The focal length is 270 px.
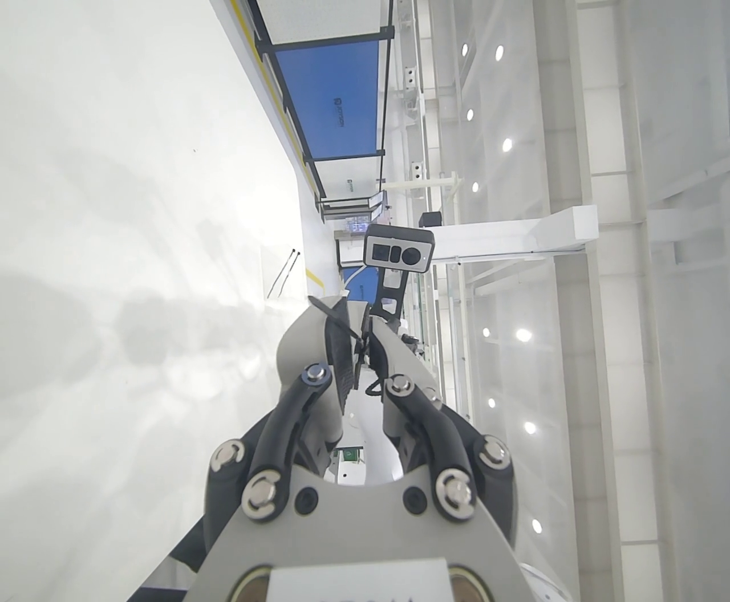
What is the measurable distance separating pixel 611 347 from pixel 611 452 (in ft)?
3.154

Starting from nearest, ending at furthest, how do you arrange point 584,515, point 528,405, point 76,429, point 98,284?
point 76,429 < point 98,284 < point 584,515 < point 528,405

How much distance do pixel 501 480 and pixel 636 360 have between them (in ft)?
11.055

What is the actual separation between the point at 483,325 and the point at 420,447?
4.889 meters

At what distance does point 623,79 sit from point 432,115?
2.906m

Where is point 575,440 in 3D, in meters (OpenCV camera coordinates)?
(2.381, 1.339, 2.791)

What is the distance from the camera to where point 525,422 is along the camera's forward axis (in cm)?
354.8

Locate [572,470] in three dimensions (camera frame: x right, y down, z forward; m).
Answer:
(2.372, 1.687, 2.803)

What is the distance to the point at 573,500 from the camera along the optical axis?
2.773m

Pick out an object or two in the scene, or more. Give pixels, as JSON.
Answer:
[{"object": "zip tie", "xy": [323, 307]}]

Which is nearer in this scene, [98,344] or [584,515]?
[98,344]

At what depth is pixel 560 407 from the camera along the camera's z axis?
2988 mm

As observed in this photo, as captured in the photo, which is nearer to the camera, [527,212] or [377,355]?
[377,355]

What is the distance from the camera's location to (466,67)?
4355 millimetres

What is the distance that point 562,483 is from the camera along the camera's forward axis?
9.615 feet

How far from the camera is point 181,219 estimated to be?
0.811 ft

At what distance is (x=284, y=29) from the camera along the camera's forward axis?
1.678 meters

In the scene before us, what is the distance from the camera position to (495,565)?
54 mm
